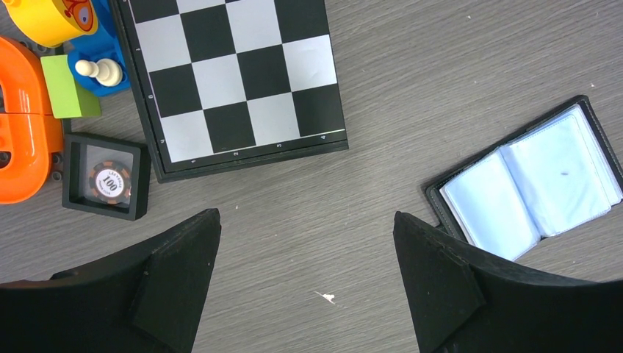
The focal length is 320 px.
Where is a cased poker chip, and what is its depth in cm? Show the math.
Position in the image: (109, 176)
Edge pixels: (110, 160), (110, 204)
Span in the image = 204 - 160 = 44 px
Real span ≈ 4.2 cm
Depth = focal length × real span / span in the image = 320 × 4.2 / 44 = 30.5 cm
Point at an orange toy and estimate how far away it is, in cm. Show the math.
Position in the image: (31, 130)
Edge pixels: (31, 52), (31, 195)
Span in the image = 195 - 52 = 143 px
Real span ≈ 12.3 cm
Depth = focal length × real span / span in the image = 320 × 12.3 / 143 = 27.5 cm
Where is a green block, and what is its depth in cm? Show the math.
Position in the image: (74, 102)
Edge pixels: (64, 55), (78, 117)
Span in the image = √((78 - 64)² + (117 - 55)²) = 64 px
Real span ≈ 5.0 cm
Depth = focal length × real span / span in the image = 320 × 5.0 / 64 = 25.0 cm
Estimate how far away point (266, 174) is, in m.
0.30
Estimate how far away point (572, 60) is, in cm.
26.7
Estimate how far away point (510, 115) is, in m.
0.28
